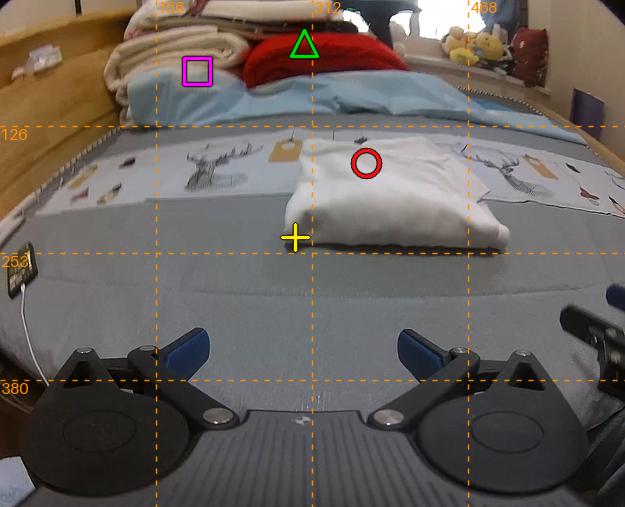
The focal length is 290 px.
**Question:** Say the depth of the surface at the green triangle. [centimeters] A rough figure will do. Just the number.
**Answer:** 73

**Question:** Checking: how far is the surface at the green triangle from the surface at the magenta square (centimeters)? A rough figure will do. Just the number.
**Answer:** 37

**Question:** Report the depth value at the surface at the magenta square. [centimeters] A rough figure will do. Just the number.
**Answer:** 78

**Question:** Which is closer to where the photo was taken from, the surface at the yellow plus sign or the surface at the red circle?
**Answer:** surface at the yellow plus sign

